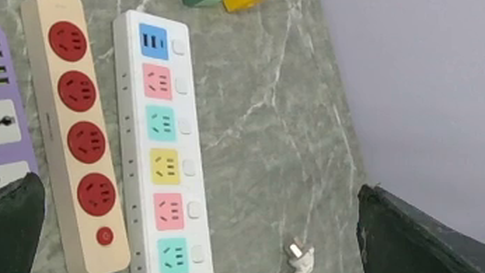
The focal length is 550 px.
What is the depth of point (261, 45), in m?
0.717
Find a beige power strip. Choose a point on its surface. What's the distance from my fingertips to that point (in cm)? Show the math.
Where the fingertips would meet: pixel (199, 194), depth ≈ 14.9 cm
Beige power strip: pixel (74, 133), depth ≈ 45.5 cm
Ahead = object depth − fingertip depth = 45.5 − 14.9 = 30.6 cm
Right of the fingertips ≈ -11.5 cm
Down from the fingertips ≈ -1.4 cm
Total distance = √(ahead² + right² + down²) = √(30.6² + (-11.5)² + (-1.4)²) = 32.7 cm
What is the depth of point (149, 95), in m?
0.523
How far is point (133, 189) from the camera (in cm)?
49.9
